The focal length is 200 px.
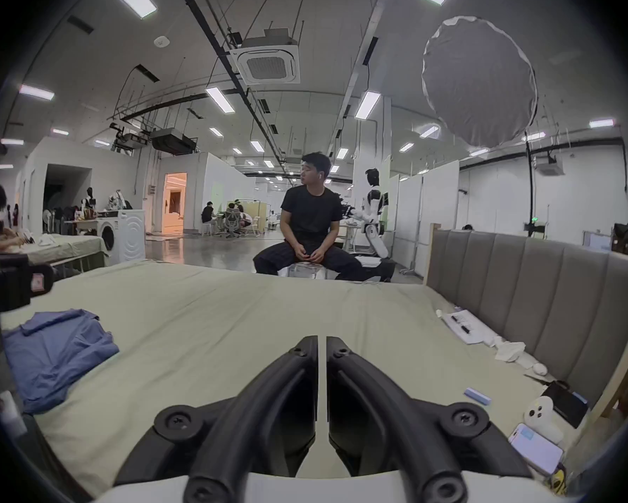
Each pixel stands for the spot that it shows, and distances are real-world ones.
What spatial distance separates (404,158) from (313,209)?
6611 millimetres

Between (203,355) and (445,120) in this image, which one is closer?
(203,355)

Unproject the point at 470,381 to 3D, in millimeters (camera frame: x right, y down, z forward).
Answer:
(355, 296, 297)

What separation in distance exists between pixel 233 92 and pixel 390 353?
524.3 centimetres

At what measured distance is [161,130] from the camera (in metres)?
4.334

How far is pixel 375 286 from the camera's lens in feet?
3.344

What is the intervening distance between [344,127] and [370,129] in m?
1.057

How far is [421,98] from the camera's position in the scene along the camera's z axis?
423.8 cm

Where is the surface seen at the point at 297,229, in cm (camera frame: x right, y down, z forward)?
(-13.0, -17.0, 157.9)

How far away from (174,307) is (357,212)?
2.260 metres

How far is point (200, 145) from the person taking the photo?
6086mm

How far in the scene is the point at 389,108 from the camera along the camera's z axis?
508.0 centimetres

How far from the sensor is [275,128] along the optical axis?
646.0cm

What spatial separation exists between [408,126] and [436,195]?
462.1 centimetres

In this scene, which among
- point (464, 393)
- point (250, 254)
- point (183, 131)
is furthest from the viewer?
point (183, 131)

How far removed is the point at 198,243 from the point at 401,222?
5.090m

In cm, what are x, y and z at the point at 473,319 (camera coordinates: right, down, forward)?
(59.7, 25.3, 56.7)

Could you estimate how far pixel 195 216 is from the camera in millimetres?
6139

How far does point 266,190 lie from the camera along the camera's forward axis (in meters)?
7.198

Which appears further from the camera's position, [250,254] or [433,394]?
[250,254]

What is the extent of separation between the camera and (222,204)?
699.6cm

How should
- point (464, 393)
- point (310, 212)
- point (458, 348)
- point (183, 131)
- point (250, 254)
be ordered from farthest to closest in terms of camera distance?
1. point (183, 131)
2. point (250, 254)
3. point (310, 212)
4. point (458, 348)
5. point (464, 393)
